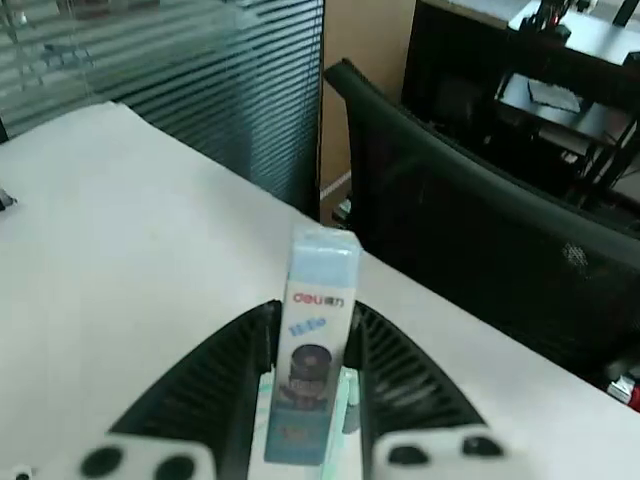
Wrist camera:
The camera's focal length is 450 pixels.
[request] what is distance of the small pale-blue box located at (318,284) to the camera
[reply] The small pale-blue box located at (318,284) sits about 12.0 centimetres away.
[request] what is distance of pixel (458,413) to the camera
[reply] I'd say 8.9 centimetres.
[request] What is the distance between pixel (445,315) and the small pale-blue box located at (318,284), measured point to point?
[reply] ~47.9 centimetres
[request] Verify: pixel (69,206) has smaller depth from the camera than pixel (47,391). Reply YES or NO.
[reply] NO
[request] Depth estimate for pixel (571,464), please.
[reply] Around 45.8 centimetres.
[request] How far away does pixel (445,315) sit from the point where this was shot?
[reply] I'd say 56.8 centimetres.
